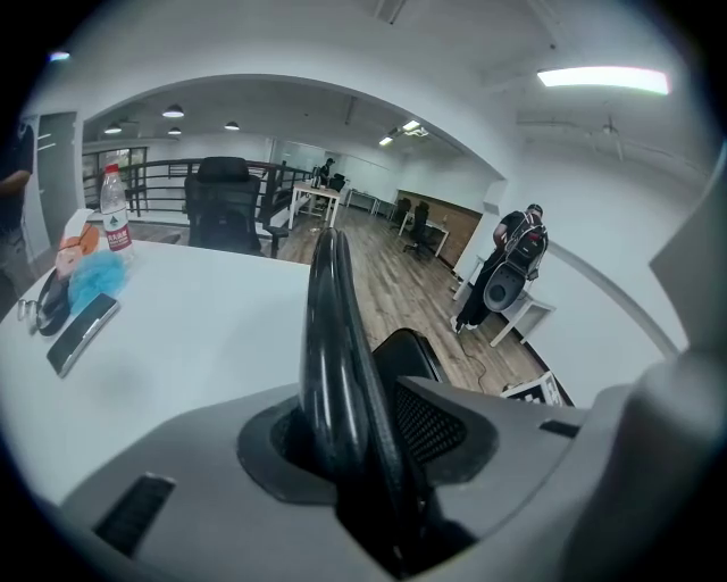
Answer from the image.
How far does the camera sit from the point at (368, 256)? 286.8 cm
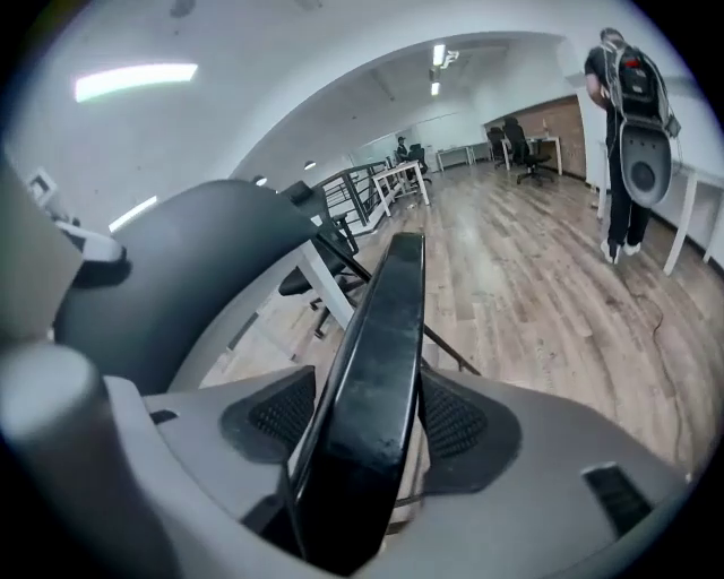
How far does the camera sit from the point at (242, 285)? 26.2 cm
